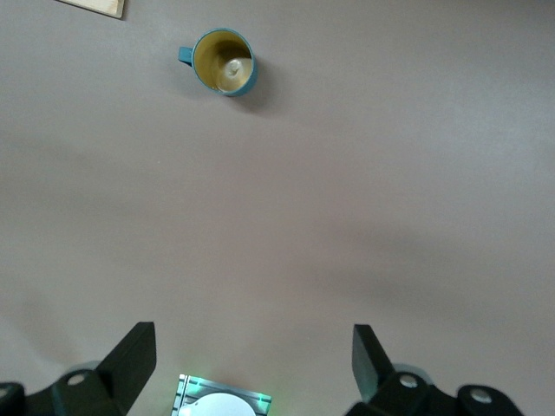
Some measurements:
Operator: What's the depth to the cup at column 224, row 63?
a. 53.3 cm
b. 94.0 cm
Robot: a. 53.3 cm
Operator: What's the range from the camera to the spot at pixel column 479, row 74?
a. 52.4 cm
b. 75.8 cm
Robot: a. 52.4 cm
Operator: Which is closer: the spot at pixel column 527, row 237, the spot at pixel column 52, row 355?
a. the spot at pixel column 527, row 237
b. the spot at pixel column 52, row 355
Robot: a. the spot at pixel column 527, row 237
Operator: depth from camera for the spot at pixel column 380, row 243
a. 60.3 cm
b. 41.4 cm
c. 87.7 cm
d. 28.5 cm
Robot: a. 60.3 cm
Operator: Quick one: depth of the spot at pixel column 158, row 97?
a. 115.9 cm
b. 55.0 cm
Robot: b. 55.0 cm
